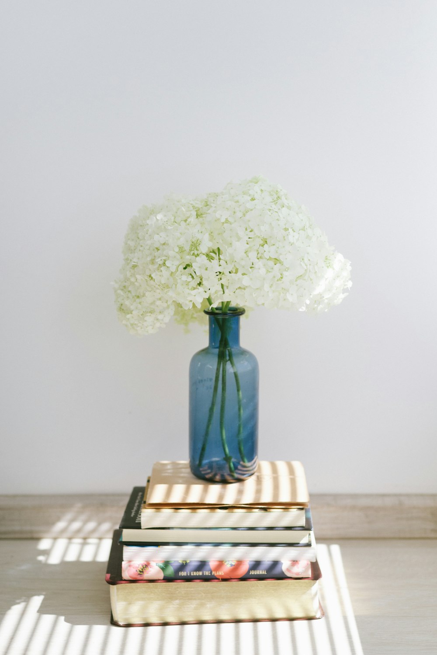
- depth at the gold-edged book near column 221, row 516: 96.1 cm
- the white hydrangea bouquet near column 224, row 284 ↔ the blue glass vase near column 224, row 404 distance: 15.5 cm
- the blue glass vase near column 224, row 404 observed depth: 98.5 cm
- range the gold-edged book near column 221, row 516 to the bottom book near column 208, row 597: 9.0 cm
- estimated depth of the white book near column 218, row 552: 96.2 cm
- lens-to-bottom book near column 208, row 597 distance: 96.6 cm
